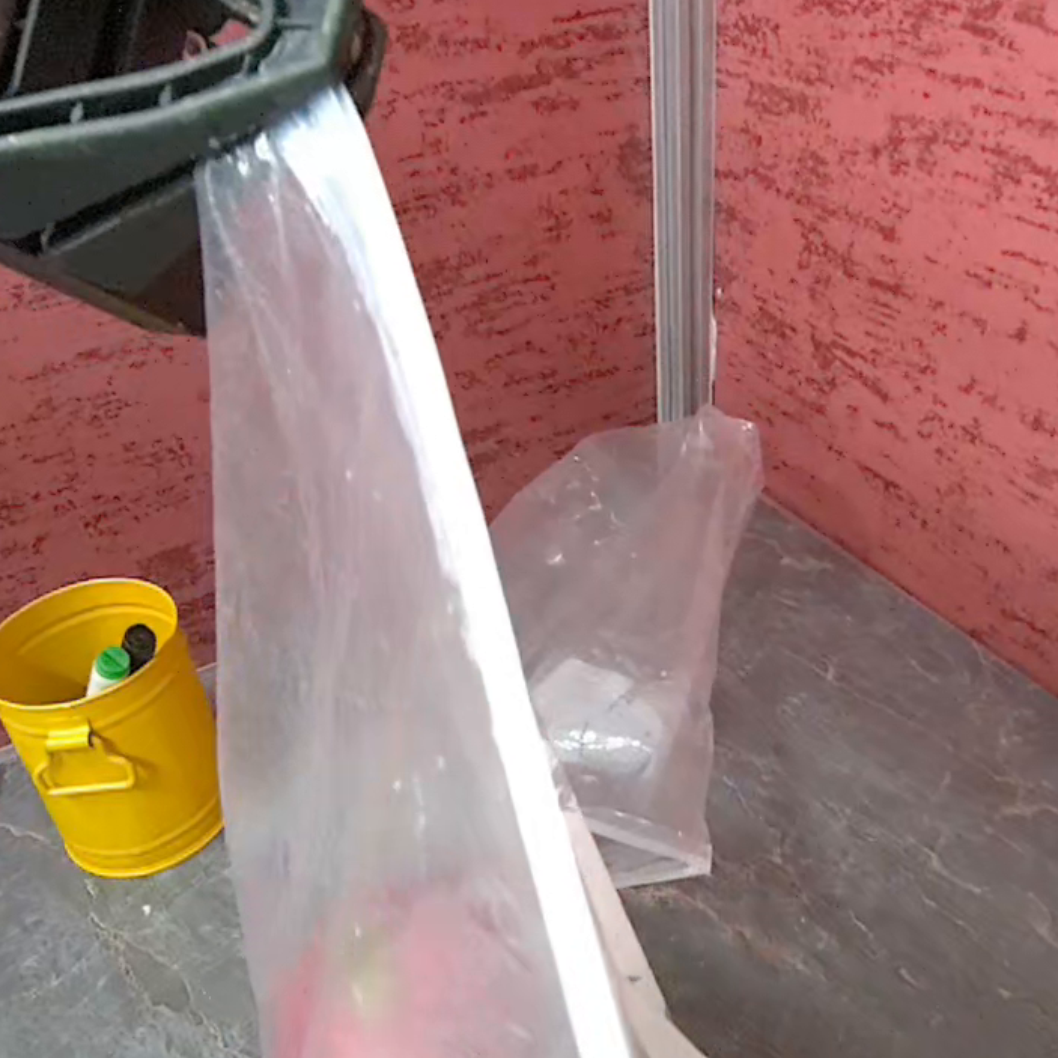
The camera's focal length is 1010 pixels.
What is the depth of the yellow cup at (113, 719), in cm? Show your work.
Actual size ≈ 14.5 cm
Opposite edges: (51, 594), (183, 859)
Size in pixels = √((183 − 51)² + (859 − 594)²) = 296 px
Distance from the camera = focal length × actual size ÷ size in pixels = 1010 × 14.5 ÷ 296 = 49.5 cm
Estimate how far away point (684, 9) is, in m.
0.678
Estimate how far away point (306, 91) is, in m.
0.155
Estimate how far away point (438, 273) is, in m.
0.694
